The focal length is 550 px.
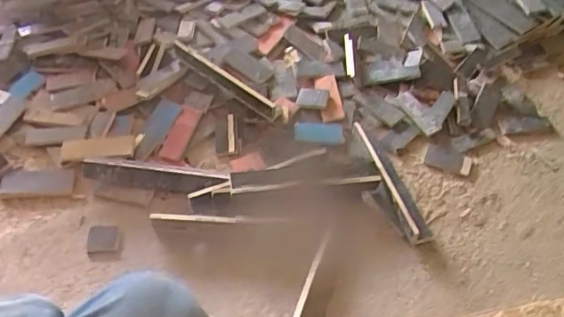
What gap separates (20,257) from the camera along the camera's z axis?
1307 mm

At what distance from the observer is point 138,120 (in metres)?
1.565

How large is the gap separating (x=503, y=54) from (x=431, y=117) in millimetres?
347

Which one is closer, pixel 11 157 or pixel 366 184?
pixel 366 184

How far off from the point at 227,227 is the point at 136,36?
2.452ft

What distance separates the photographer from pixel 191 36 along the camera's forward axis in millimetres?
1764

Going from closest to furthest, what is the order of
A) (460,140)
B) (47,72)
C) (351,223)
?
(351,223) → (460,140) → (47,72)

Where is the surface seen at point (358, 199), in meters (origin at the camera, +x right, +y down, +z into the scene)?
(0.188, 0.099, 1.352)

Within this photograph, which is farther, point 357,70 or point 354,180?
point 357,70

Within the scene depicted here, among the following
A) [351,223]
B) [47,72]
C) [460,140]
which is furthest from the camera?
[47,72]

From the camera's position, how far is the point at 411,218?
1.329 m

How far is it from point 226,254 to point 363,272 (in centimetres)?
32.1

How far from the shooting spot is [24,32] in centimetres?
171.7

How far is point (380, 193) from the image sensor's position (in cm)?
136.5

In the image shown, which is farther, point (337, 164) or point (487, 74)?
point (487, 74)

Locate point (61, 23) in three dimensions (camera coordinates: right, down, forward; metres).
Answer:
(-0.719, -0.440, 1.804)

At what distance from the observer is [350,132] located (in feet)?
4.919

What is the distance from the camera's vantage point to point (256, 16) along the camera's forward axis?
1.741m

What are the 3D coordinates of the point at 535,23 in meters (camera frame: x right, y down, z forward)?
(0.759, -0.404, 1.657)

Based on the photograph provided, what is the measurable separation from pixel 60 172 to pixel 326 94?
74.3 centimetres

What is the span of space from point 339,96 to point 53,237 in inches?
33.02

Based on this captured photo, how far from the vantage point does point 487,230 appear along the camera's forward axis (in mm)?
1320

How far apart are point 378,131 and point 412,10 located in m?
0.539
